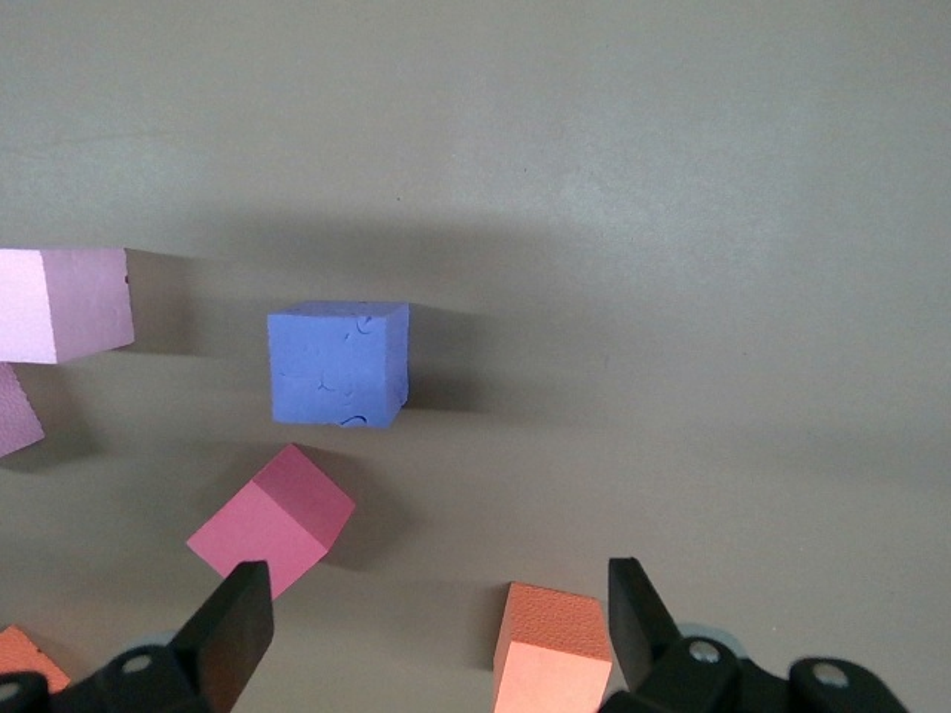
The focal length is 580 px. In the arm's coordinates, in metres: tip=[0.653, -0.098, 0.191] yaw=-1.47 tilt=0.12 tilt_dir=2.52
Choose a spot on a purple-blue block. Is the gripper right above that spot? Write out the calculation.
Purple-blue block: pixel (338, 352)
Where the gripper would land: (483, 389)
Error right in the image ≈ -0.071 m
Error up in the image ≈ 0.034 m
Image right, in the arm's axes = (cos(yaw), sin(yaw)) = (cos(-1.47), sin(-1.47)) = (0.101, -0.995)
Image up, in the arm's axes = (-sin(yaw), cos(yaw)) = (0.995, 0.101)
Move = error right * image right + error up * image up = -0.071 * (0.101, -0.995) + 0.034 * (0.995, 0.101) = (0.027, 0.074) m
Target = tip + move = (0.653, -0.098) + (0.027, 0.074) = (0.680, -0.024) m
Distance to move = sqrt(0.027^2 + 0.074^2) = 0.079 m
Lined up (within 0.02 m)? 0.079 >= 0.02, so no
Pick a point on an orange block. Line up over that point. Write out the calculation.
Orange block: pixel (553, 652)
Where the gripper would land: (483, 389)
Error right in the image ≈ 0.042 m
Error up in the image ≈ -0.140 m
Image right, in the arm's axes = (cos(yaw), sin(yaw)) = (cos(-1.47), sin(-1.47)) = (0.101, -0.995)
Image up, in the arm's axes = (-sin(yaw), cos(yaw)) = (0.995, 0.101)
Move = error right * image right + error up * image up = 0.042 * (0.101, -0.995) + (-0.140) * (0.995, 0.101) = (-0.135, -0.056) m
Target = tip + move = (0.653, -0.098) + (-0.135, -0.056) = (0.518, -0.154) m
Distance to move = sqrt((-0.135)^2 + (-0.056)^2) = 0.146 m
Lined up before the move (within 0.02 m)? 0.146 >= 0.02, so no
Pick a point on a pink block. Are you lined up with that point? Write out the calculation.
Pink block: pixel (286, 519)
Where the gripper would land: (483, 389)
Error right in the image ≈ -0.107 m
Error up in the image ≈ -0.060 m
Image right, in the arm's axes = (cos(yaw), sin(yaw)) = (cos(-1.47), sin(-1.47)) = (0.101, -0.995)
Image up, in the arm's axes = (-sin(yaw), cos(yaw)) = (0.995, 0.101)
Move = error right * image right + error up * image up = -0.107 * (0.101, -0.995) + (-0.060) * (0.995, 0.101) = (-0.071, 0.100) m
Target = tip + move = (0.653, -0.098) + (-0.071, 0.100) = (0.582, 0.002) m
Distance to move = sqrt((-0.071)^2 + 0.100^2) = 0.123 m
Lined up (within 0.02 m)? 0.123 >= 0.02, so no
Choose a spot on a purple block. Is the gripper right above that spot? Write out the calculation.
Purple block: pixel (21, 430)
Where the gripper would land: (483, 389)
Error right in the image ≈ -0.296 m
Error up in the image ≈ -0.024 m
Image right, in the arm's axes = (cos(yaw), sin(yaw)) = (cos(-1.47), sin(-1.47)) = (0.101, -0.995)
Image up, in the arm's axes = (-sin(yaw), cos(yaw)) = (0.995, 0.101)
Move = error right * image right + error up * image up = -0.296 * (0.101, -0.995) + (-0.024) * (0.995, 0.101) = (-0.054, 0.292) m
Target = tip + move = (0.653, -0.098) + (-0.054, 0.292) = (0.599, 0.194) m
Distance to move = sqrt((-0.054)^2 + 0.292^2) = 0.297 m
Lined up (within 0.02 m)? 0.297 >= 0.02, so no
